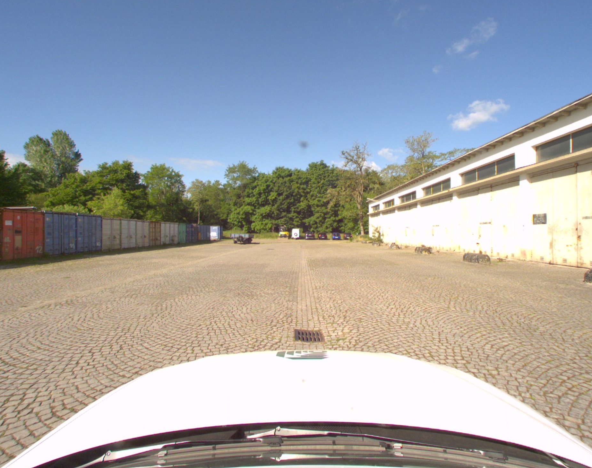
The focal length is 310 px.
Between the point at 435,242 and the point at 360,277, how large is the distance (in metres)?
14.8

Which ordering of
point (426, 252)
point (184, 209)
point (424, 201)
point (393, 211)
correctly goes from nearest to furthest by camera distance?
point (426, 252), point (424, 201), point (393, 211), point (184, 209)

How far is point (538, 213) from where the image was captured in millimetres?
12736

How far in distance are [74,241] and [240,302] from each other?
1824 centimetres

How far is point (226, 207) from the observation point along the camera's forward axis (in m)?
75.6

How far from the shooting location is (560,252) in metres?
11.7

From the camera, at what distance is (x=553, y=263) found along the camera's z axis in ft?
39.3

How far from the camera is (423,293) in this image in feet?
24.1

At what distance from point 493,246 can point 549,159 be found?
536 centimetres

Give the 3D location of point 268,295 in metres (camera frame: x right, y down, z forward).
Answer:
(-0.68, 1.49, 7.67)

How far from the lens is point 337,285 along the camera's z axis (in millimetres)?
8830

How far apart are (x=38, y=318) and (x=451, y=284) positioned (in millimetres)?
9183

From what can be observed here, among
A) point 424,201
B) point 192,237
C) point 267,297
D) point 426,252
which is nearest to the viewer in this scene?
point 267,297

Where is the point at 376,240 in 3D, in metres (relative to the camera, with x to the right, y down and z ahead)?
(9.52, 0.81, 36.81)

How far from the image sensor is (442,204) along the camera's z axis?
21353 millimetres

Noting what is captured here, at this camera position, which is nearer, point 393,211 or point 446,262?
point 446,262

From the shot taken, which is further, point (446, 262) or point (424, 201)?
point (424, 201)

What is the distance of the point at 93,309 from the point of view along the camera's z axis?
6.17m

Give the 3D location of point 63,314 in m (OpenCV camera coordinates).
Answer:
(-4.35, 1.48, 5.85)

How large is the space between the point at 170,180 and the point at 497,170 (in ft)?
220

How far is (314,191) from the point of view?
2915 inches

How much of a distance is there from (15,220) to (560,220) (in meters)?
24.2

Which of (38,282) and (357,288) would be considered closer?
(357,288)
